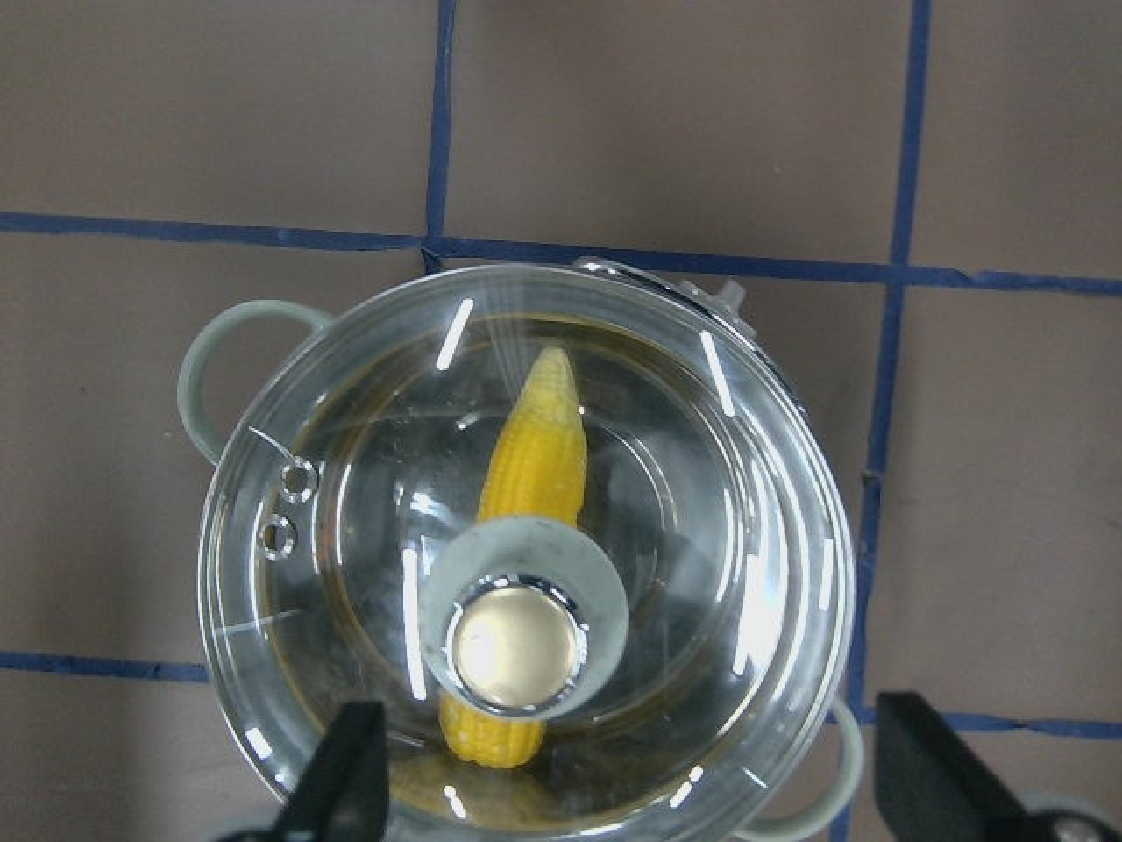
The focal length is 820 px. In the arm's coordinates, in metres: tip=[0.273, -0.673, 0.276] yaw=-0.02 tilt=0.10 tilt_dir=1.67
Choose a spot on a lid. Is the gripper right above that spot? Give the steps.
Lid: pixel (614, 430)
Where the gripper would land: (606, 593)
Gap right in the picture: about 0.010 m
Gap up in the picture: about 0.049 m
Picture right, in the arm's axes = (cos(yaw), sin(yaw)) = (cos(-0.02), sin(-0.02)) = (1.000, -0.020)
Picture up, in the arm's axes = (-sin(yaw), cos(yaw)) = (0.020, 1.000)
Move = gap right * picture right + gap up * picture up = 0.010 * (1.000, -0.020) + 0.049 * (0.020, 1.000) = (0.011, 0.049) m
Target = tip + move = (0.273, -0.673) + (0.011, 0.049) = (0.284, -0.624) m
Distance to move = sqrt(0.011^2 + 0.049^2) = 0.050 m
Lined up (within 0.02 m)? 0.050 >= 0.02, so no
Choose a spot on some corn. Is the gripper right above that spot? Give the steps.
Corn: pixel (539, 460)
Where the gripper would land: (606, 593)
Gap right in the picture: about -0.025 m
Gap up in the picture: about 0.040 m
Picture right, in the arm's axes = (cos(yaw), sin(yaw)) = (cos(-0.02), sin(-0.02)) = (1.000, -0.020)
Picture up, in the arm's axes = (-sin(yaw), cos(yaw)) = (0.020, 1.000)
Move = gap right * picture right + gap up * picture up = -0.025 * (1.000, -0.020) + 0.040 * (0.020, 1.000) = (-0.024, 0.041) m
Target = tip + move = (0.273, -0.673) + (-0.024, 0.041) = (0.249, -0.632) m
Distance to move = sqrt((-0.024)^2 + 0.041^2) = 0.048 m
Lined up (within 0.02 m)? 0.048 >= 0.02, so no
